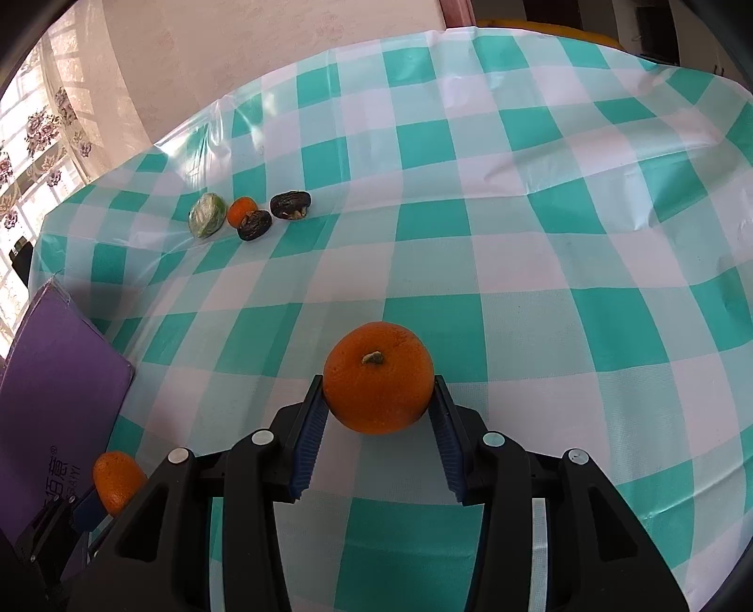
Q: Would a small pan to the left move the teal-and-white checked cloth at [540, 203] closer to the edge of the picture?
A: yes
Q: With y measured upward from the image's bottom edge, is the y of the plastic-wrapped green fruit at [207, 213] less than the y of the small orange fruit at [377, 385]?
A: no
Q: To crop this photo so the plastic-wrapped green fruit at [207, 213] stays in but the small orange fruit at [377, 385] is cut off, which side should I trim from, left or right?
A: right
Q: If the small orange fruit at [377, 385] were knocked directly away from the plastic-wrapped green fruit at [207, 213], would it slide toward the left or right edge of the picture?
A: right
